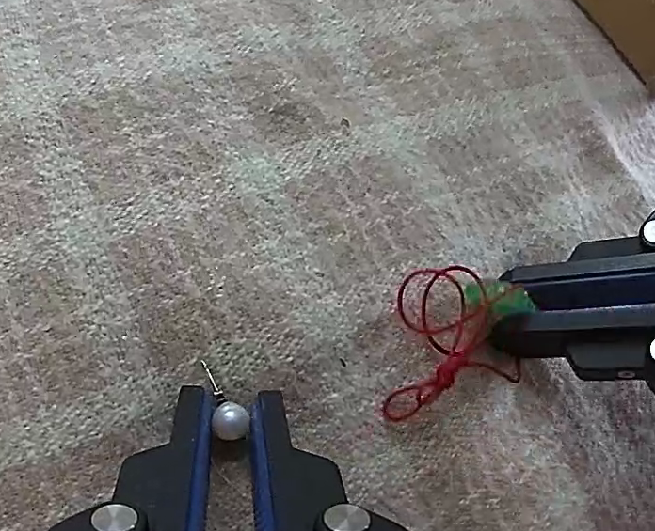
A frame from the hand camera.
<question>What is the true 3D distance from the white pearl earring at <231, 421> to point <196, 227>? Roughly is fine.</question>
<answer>46 mm</answer>
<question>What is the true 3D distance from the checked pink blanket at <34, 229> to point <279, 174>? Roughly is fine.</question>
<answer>62 mm</answer>
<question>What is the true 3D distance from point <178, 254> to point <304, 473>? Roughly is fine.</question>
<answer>60 mm</answer>
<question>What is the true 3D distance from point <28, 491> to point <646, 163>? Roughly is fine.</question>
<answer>235 mm</answer>
